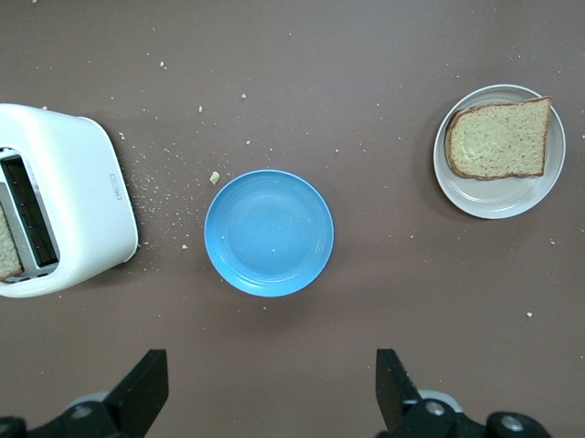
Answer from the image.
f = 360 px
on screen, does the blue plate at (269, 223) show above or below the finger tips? In the shot, the blue plate at (269, 223) is above the finger tips.
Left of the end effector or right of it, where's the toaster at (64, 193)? That's left.
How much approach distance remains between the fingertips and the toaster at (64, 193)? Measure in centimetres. Estimated 25.1cm.
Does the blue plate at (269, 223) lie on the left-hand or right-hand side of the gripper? Left, as far as I can tell.
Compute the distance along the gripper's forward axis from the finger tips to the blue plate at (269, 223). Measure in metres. About 0.398m, forward only.
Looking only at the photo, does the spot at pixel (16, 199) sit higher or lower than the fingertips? The spot at pixel (16, 199) is higher in the photo.
